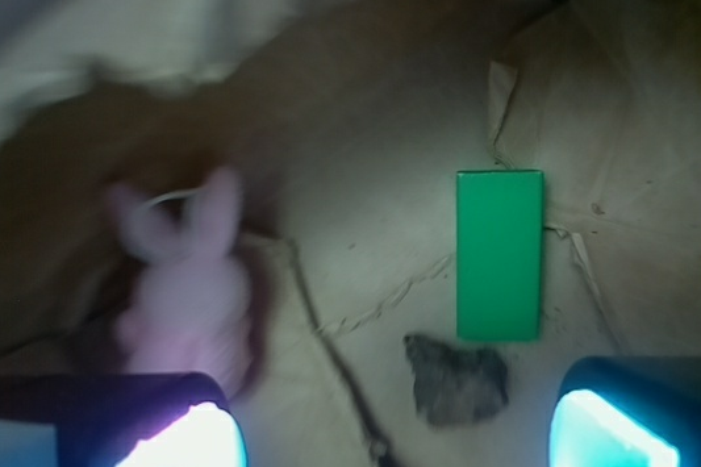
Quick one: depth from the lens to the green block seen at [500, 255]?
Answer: Roughly 15.2 centimetres from the viewpoint.
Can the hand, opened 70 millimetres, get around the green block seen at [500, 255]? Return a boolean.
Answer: true
